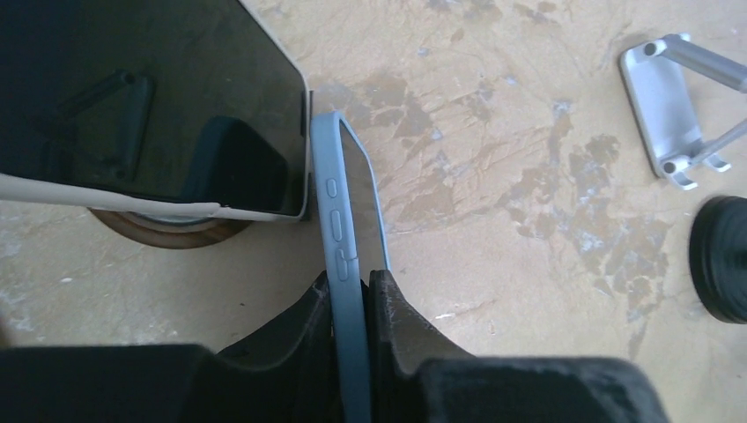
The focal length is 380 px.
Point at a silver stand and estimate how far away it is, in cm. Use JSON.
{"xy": [677, 149], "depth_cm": 31.2}
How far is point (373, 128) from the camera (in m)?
0.225
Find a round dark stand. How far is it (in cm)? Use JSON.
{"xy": [174, 233], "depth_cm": 17.7}
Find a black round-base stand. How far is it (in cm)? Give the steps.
Pixel: (720, 225)
Edge pixels: (717, 196), (717, 318)
Apparent span = 318 - 196 = 122 px
Actual span ≈ 10.5 cm
Depth = focal length × actual span / apparent span = 380 × 10.5 / 122 = 32.7 cm
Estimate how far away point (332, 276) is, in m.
0.117
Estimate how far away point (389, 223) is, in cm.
22.3
